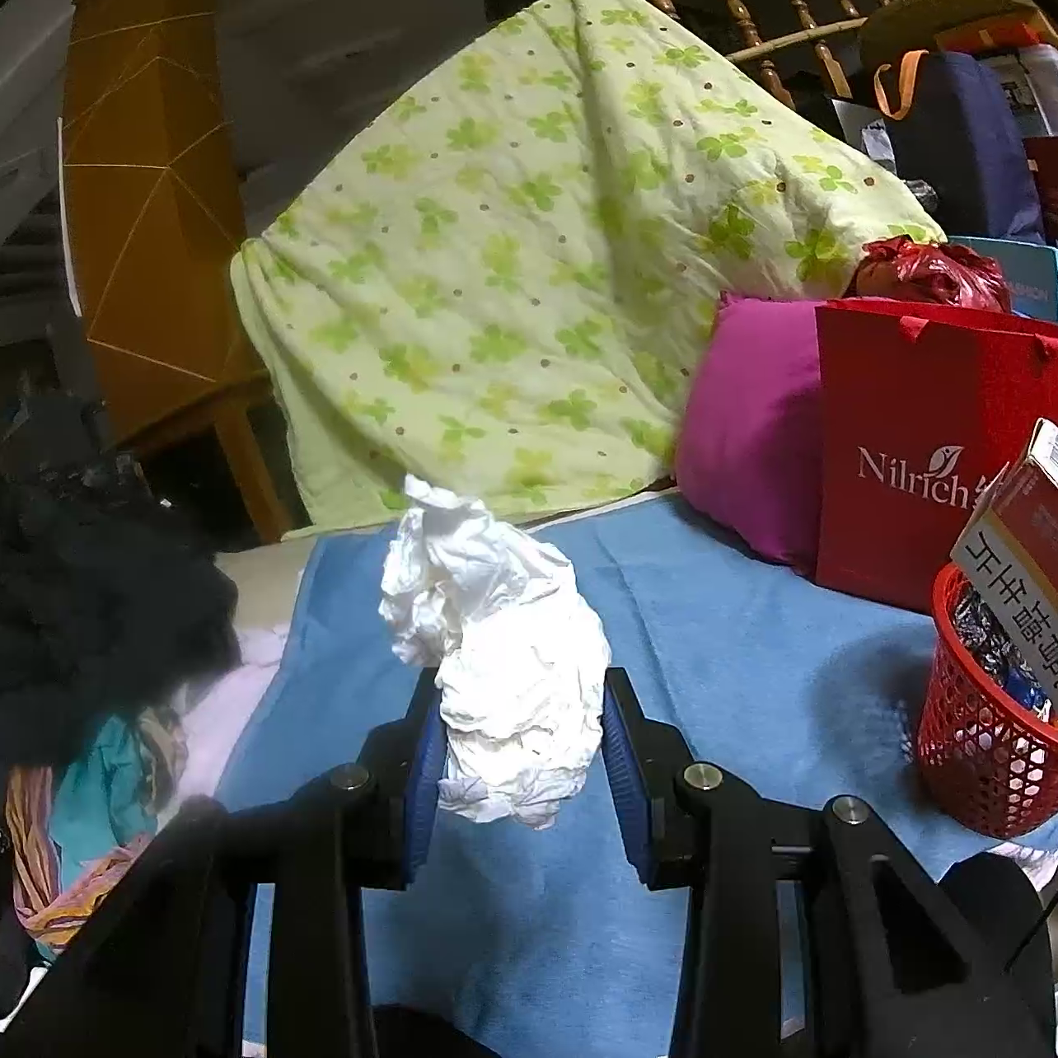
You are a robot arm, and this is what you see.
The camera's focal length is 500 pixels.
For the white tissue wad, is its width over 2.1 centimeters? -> yes
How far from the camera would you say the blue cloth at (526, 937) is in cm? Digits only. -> 28.1
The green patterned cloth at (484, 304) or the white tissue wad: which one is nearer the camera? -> white tissue wad
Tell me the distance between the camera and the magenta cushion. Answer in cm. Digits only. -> 59.9
